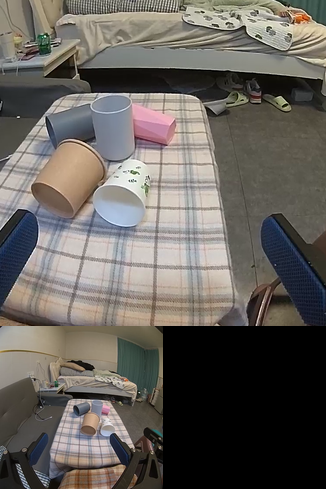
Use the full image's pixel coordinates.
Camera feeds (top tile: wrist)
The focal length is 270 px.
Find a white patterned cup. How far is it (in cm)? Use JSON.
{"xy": [123, 192], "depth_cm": 33.3}
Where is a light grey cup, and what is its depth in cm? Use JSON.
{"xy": [112, 126], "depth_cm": 43.9}
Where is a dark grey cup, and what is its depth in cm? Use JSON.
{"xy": [68, 124], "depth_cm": 49.1}
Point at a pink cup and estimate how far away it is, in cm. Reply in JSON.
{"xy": [154, 124], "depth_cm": 50.2}
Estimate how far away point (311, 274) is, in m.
0.066
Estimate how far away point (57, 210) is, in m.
0.360
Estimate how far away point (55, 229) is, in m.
0.349
